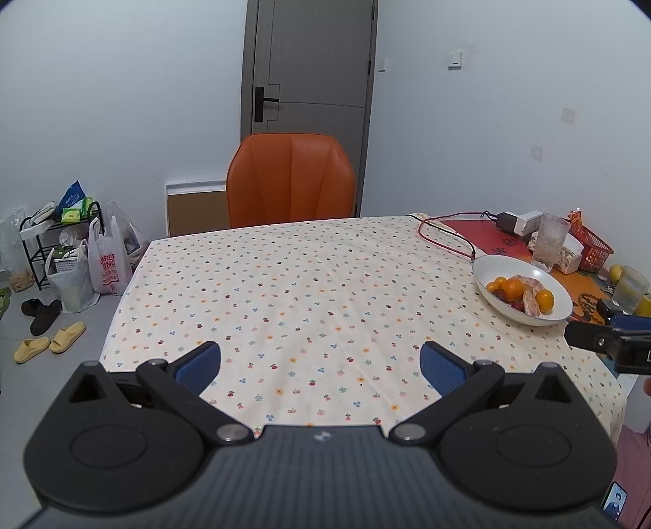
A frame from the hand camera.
Checking: how far is point column 125, row 146 from my camera right now?
(A) 2.49 m
(B) 4.07 m
(C) 1.52 m
(D) 0.93 m
(C)
Find out if point column 203, row 265 is farther than 0.3 m from the camera
(A) No
(B) Yes
(B)
how far between point column 125, row 146 and point column 362, row 27
(A) 1.26 m
(B) 1.79 m
(B)
